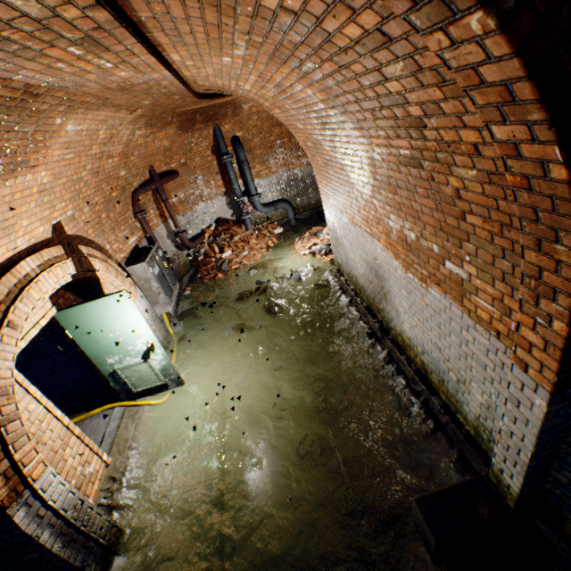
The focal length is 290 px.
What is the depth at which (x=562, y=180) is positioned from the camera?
3.29ft

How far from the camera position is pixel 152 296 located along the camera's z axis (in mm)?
6438

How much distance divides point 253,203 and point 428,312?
7.83 metres

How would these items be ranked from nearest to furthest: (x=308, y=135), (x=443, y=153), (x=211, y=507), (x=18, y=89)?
1. (x=443, y=153)
2. (x=18, y=89)
3. (x=211, y=507)
4. (x=308, y=135)

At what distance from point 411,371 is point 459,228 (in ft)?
8.28

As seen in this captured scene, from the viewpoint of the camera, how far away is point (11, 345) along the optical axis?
283 centimetres

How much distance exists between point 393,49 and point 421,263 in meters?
2.13

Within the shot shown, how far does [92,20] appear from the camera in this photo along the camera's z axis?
132cm

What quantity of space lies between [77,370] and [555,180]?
6490mm

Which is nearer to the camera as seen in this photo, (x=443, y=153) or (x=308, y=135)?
(x=443, y=153)

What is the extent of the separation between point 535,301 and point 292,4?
1849mm

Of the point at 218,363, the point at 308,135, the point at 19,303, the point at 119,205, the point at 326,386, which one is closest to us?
the point at 19,303

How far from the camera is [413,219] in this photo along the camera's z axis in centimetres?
277

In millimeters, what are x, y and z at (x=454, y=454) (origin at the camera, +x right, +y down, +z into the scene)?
(1917, 1917, 3236)

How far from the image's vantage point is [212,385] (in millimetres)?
5504

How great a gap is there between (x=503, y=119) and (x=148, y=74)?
9.23 feet

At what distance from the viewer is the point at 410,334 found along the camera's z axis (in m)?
3.89

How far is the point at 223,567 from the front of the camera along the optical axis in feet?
10.8

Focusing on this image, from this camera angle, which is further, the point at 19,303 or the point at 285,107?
the point at 285,107

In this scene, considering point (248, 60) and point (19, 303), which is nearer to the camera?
point (248, 60)

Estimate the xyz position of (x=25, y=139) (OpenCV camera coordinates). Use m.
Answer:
(-2.55, -1.43, 2.80)

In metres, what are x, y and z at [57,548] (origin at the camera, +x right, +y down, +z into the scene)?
(-2.17, 2.50, 2.71)

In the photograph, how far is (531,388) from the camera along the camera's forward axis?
1.77 meters
